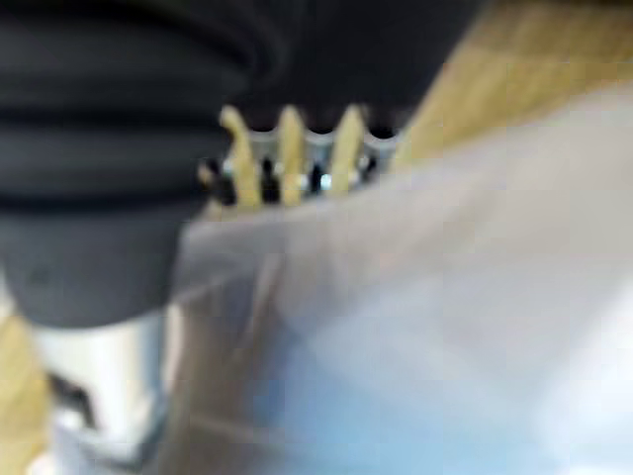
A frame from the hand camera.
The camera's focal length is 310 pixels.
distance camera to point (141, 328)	10.4 cm.
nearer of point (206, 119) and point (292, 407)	Point (206, 119).
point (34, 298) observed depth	7.5 cm.
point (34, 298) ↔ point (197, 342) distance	11.0 cm.
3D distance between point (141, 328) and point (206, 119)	7.3 cm.
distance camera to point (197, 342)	17.7 cm.
